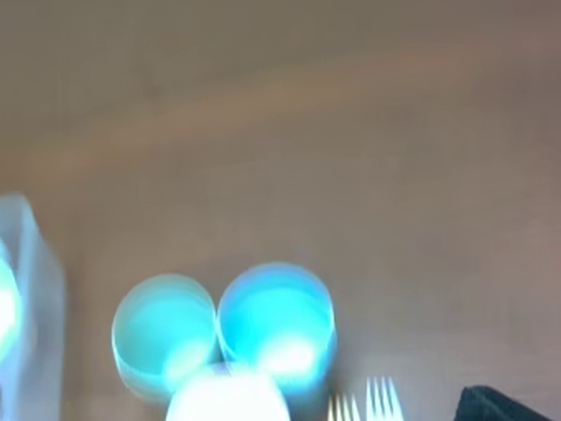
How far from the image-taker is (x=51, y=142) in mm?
636

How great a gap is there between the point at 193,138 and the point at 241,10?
0.147m

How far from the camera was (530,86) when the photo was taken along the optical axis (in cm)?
57.7

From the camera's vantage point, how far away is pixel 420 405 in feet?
1.287

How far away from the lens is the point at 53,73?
1.944 feet

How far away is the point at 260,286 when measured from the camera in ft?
1.237

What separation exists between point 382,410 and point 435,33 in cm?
44.1

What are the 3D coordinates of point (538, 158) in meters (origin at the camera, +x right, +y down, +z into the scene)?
(0.226, -0.046, 0.518)

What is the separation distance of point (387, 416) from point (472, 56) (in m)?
0.407

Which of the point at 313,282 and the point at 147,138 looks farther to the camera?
the point at 147,138

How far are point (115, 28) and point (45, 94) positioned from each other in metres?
0.128

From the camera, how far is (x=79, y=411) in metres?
0.413

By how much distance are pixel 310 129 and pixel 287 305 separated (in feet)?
0.831

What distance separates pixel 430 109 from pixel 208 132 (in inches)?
9.22

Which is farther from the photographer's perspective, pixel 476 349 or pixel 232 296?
pixel 476 349

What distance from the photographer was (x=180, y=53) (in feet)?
1.983

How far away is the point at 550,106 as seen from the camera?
0.557 m

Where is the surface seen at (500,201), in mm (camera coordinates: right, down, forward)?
(185, -7, 493)

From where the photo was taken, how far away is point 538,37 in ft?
2.042

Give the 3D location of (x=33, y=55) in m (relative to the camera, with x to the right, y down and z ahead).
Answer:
(-0.278, -0.177, 0.569)

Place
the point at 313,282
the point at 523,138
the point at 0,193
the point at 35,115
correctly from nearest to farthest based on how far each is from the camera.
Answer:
the point at 313,282, the point at 523,138, the point at 0,193, the point at 35,115

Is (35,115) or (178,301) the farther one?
(35,115)

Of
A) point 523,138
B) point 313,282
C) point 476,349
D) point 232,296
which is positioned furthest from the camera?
point 523,138
